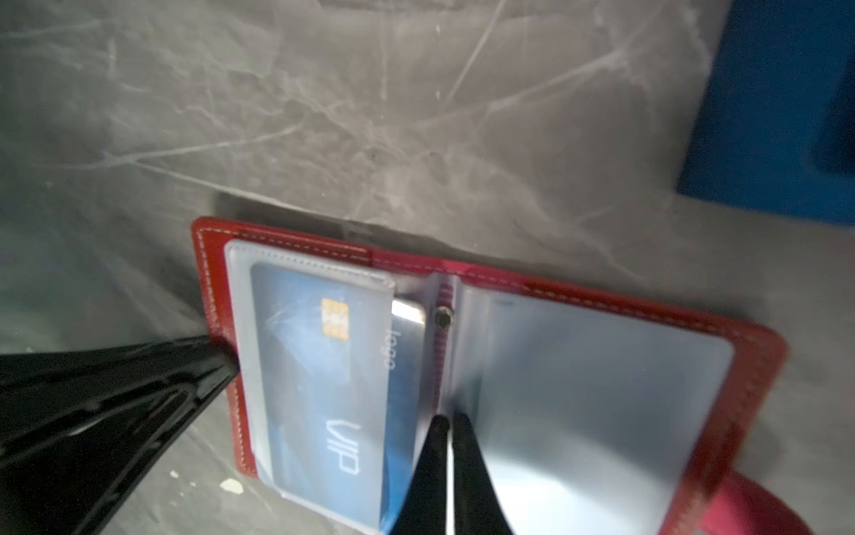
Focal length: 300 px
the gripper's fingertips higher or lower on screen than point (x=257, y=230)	lower
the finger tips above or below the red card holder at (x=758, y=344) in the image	below
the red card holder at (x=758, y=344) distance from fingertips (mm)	86
